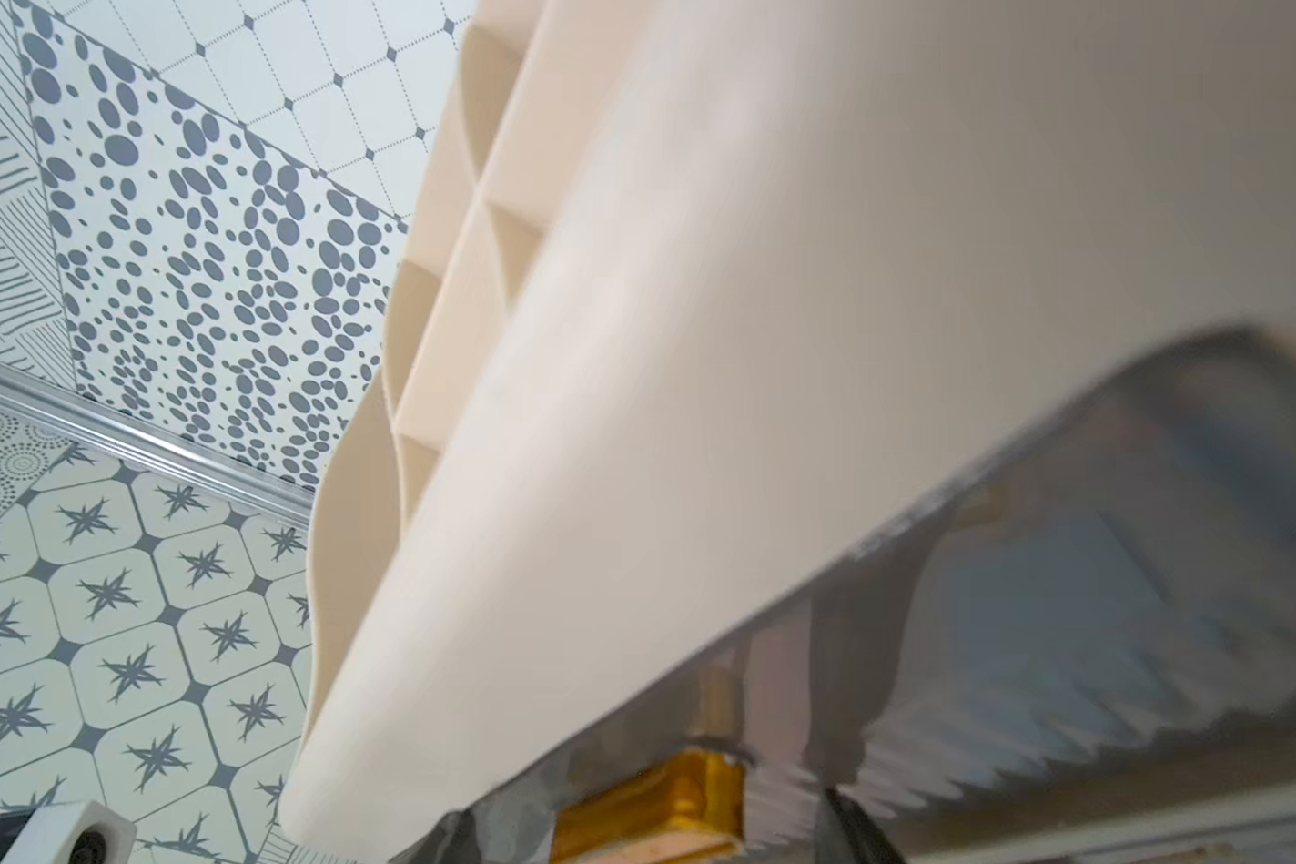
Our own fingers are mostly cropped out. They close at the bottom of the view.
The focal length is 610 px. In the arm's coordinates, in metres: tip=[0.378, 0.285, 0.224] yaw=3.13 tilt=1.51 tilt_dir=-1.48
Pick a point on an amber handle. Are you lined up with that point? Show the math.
Amber handle: at (652, 822)
Spot straight below the gripper: (645, 840)
Offset right in the picture ≈ 0.011 m
Offset up in the picture ≈ -0.004 m
Picture right, in the arm's axes = (cos(yaw), sin(yaw)) = (cos(3.13), sin(3.13)) = (-1.000, 0.012)
Picture up, in the arm's axes = (-sin(yaw), cos(yaw)) = (-0.012, -1.000)
Move = offset right × picture right + offset up × picture up = 0.011 × (-1.000, 0.012) + (-0.004) × (-0.012, -1.000) = (-0.011, 0.004) m
Target = tip + move = (0.378, 0.285) + (-0.011, 0.004) = (0.367, 0.289) m
Length of the move = √((-0.011)² + 0.004²) = 0.012 m
Lined up (within 0.02 m)? 0.012 < 0.02, so yes
